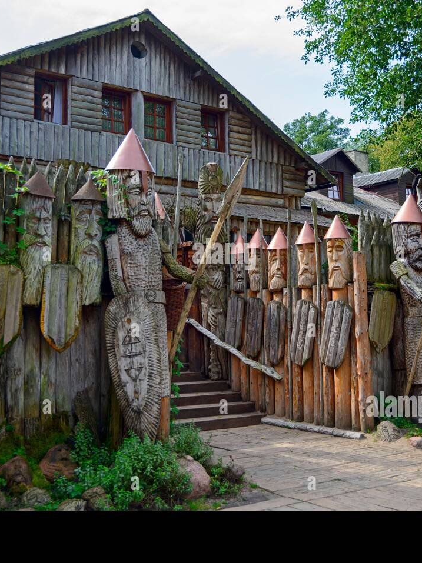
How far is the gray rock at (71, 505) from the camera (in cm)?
464.5
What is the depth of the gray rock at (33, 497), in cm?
480.9
